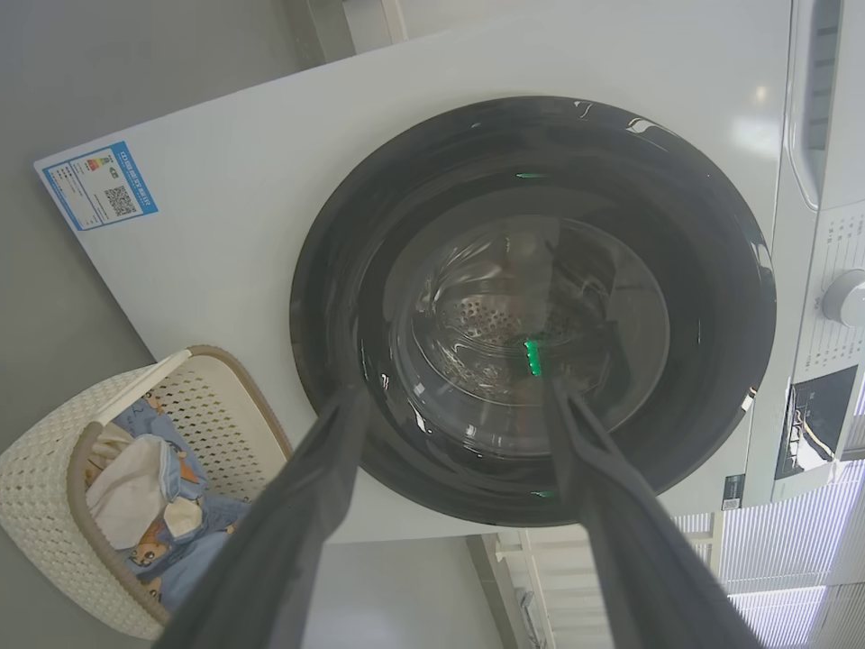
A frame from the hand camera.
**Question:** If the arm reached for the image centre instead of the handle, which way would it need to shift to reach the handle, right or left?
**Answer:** right

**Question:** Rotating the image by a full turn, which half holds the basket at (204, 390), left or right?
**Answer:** left

